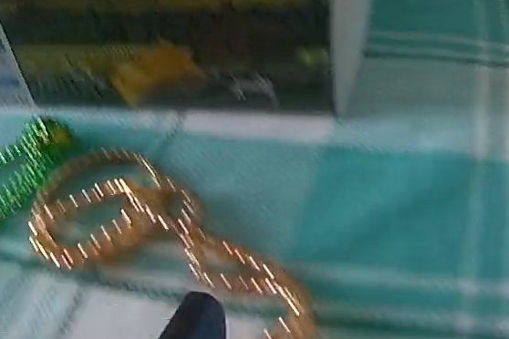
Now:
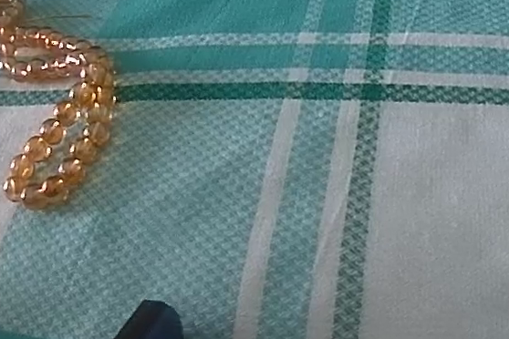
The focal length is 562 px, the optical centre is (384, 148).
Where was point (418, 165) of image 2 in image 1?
out of view
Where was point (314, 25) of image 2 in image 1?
[473, 273]
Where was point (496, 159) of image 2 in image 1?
out of view
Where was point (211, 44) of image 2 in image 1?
[391, 283]
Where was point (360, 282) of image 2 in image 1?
out of view
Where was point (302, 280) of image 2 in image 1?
out of view
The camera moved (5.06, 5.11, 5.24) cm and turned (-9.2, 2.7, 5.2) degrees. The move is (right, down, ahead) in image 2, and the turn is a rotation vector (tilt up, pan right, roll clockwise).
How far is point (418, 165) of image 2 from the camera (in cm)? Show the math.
In image 1: out of view, so can't triangulate
Estimated depth: about 14.3 cm
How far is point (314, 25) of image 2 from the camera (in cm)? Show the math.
In image 1: (473, 273)
Lens distortion: small
With the camera's turn undone = (473, 273) rotated by (9.2, -2.7, -5.2) degrees = (451, 173)
Shift in y = 173 - 25 = 148 px
Pixels from centre = 173 - 148 = 25 px
Depth = (focal length * move down - pixels from centre * move ahead) / shift = (562 * 5.11 - 25 * 5.24) / 148 = (2871.82 - 131) / 148 = 2740.82 / 148 = 18.5 cm
